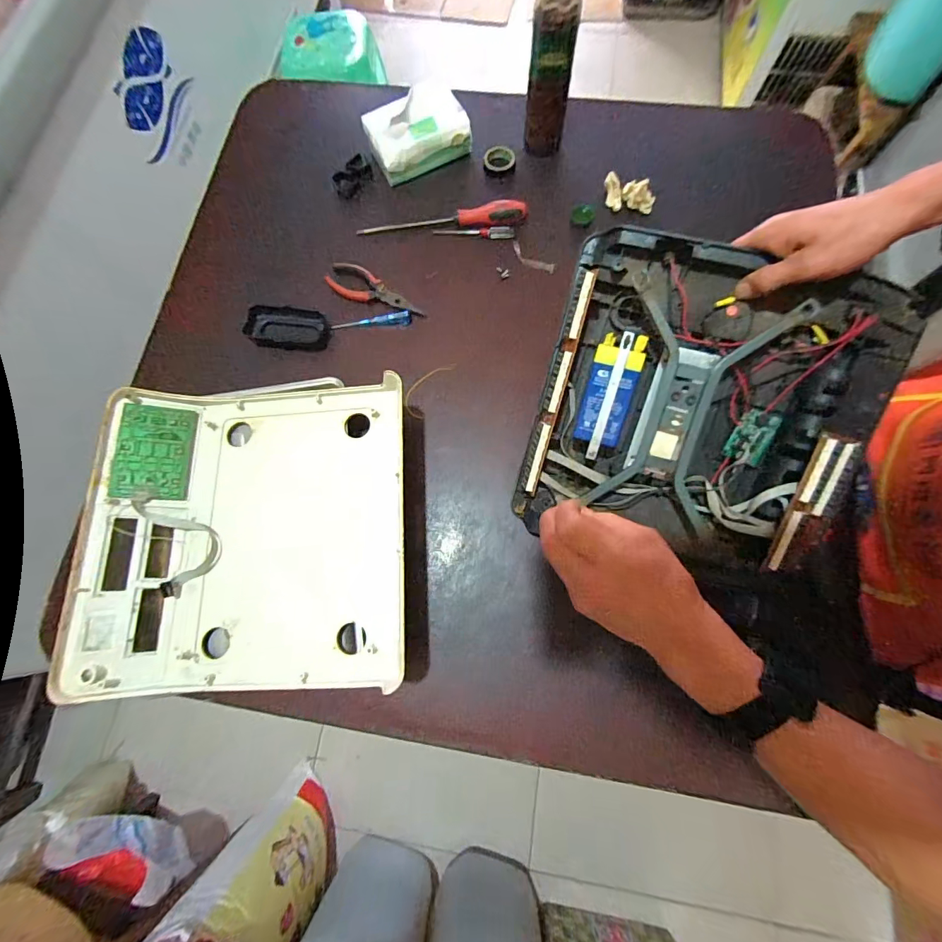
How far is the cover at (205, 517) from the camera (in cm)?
48.0
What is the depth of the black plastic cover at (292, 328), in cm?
60.0
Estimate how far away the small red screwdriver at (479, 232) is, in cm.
63.1
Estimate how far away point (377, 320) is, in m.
0.591
